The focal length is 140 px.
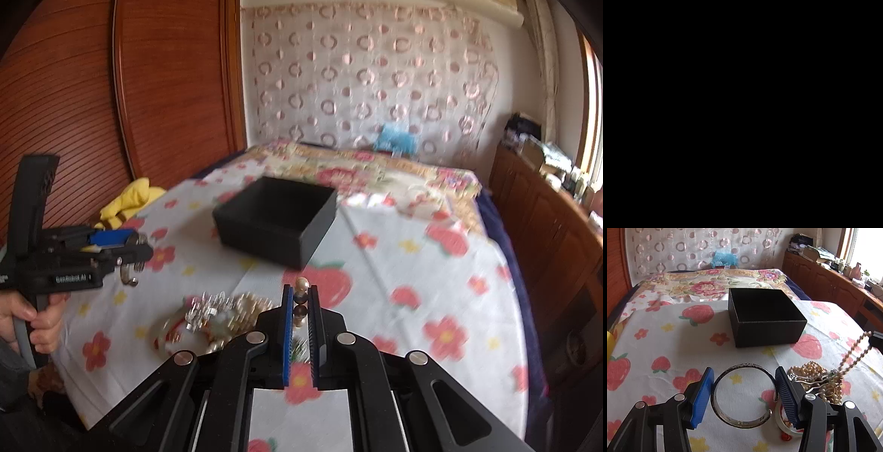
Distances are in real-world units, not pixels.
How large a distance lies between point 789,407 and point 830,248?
2300mm

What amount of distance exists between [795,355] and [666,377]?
0.227m

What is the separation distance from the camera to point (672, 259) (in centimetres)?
157.1

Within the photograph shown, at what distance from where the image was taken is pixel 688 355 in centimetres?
22.4

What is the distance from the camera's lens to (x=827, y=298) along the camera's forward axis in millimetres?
1375

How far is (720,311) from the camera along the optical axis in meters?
0.324

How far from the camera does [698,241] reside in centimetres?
152.3

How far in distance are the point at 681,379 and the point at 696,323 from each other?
0.134m

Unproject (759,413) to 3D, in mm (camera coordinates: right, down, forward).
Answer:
(19, 99, 170)

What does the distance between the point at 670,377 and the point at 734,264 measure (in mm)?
1983

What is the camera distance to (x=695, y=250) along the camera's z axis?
1601 mm

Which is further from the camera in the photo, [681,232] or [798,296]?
[681,232]

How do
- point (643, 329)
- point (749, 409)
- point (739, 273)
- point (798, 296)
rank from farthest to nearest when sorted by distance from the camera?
point (739, 273) → point (798, 296) → point (643, 329) → point (749, 409)

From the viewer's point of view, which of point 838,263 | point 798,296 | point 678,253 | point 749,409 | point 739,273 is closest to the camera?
point 749,409

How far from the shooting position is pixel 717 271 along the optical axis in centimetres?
126.9

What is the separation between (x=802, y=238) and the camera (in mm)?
1590

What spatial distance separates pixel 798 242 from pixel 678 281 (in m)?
1.816

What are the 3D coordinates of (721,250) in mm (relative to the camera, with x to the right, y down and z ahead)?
(-347, -1300, 1738)

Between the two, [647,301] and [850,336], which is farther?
[647,301]

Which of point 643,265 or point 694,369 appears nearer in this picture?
point 694,369

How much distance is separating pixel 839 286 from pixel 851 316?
1.122 feet

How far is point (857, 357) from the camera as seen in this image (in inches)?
10.23

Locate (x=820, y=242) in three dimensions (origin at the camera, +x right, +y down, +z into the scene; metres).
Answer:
(1.159, -1.462, 1.516)
